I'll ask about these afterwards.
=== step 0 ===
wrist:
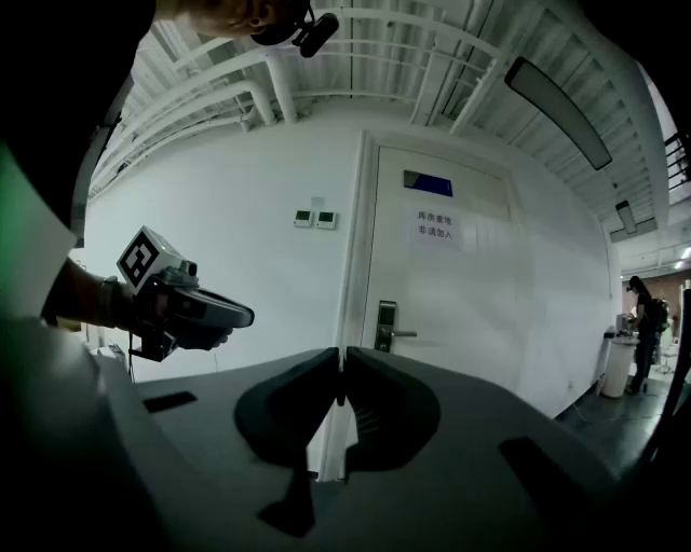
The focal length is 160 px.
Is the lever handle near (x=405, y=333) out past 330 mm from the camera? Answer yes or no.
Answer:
Yes.
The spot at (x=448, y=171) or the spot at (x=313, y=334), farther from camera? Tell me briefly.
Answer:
Farther: the spot at (x=448, y=171)
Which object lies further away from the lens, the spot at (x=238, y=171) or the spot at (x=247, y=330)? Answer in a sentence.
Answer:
The spot at (x=238, y=171) lies farther out.
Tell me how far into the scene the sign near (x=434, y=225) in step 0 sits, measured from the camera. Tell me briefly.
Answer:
732 mm or so.
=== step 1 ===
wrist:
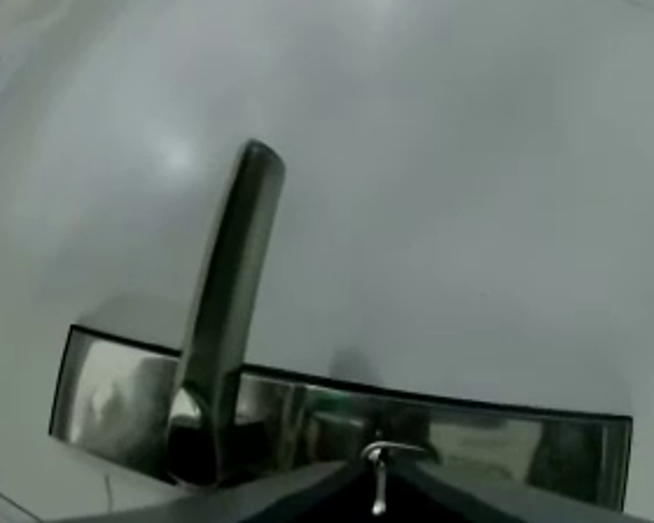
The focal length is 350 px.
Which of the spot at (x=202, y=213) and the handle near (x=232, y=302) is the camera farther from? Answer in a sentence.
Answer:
The spot at (x=202, y=213) is deeper.
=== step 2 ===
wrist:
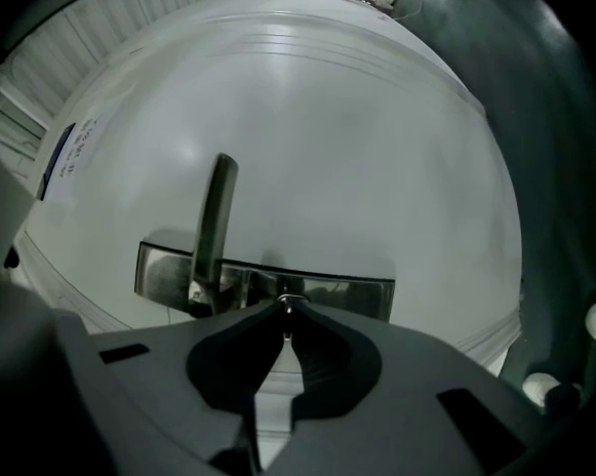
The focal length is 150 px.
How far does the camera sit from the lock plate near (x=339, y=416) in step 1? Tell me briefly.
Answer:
158 mm or so.
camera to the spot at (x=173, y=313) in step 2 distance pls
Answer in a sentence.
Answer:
It's roughly 148 mm from the lens.
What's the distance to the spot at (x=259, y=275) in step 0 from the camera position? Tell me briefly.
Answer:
Close to 715 mm.
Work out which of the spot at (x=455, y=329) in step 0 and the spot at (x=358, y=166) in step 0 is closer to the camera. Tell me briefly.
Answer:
Going with the spot at (x=455, y=329) in step 0.
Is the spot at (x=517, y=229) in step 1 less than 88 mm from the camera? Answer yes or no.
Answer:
No.
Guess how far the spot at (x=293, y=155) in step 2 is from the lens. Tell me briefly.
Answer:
Close to 186 mm.
